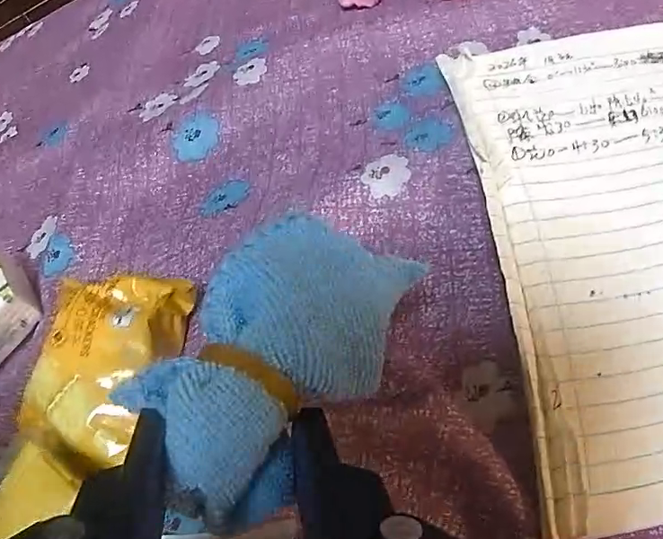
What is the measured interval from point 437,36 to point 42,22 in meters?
0.446

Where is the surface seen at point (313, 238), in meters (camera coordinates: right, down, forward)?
(-0.004, -0.007, 0.124)

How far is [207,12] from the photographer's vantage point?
0.350 meters

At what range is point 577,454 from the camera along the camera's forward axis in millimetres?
126

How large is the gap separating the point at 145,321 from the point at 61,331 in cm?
3.3

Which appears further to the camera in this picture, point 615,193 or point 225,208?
point 225,208

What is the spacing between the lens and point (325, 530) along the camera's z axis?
0.080 metres

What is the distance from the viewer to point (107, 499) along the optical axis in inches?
3.21

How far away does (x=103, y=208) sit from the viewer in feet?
0.833

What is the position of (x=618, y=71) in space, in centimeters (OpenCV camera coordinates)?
(12.2, -8.0, 19.6)

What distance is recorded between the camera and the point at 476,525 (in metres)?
0.125

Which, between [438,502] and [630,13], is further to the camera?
[630,13]

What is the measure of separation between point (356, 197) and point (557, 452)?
11.2cm

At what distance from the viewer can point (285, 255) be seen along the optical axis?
121 mm

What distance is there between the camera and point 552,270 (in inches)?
6.25

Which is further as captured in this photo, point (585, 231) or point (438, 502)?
point (585, 231)

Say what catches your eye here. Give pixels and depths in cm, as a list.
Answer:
- counter (325, 143): 23.1 cm
- yellow snack packet (92, 358): 16.8 cm

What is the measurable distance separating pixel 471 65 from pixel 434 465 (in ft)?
0.536
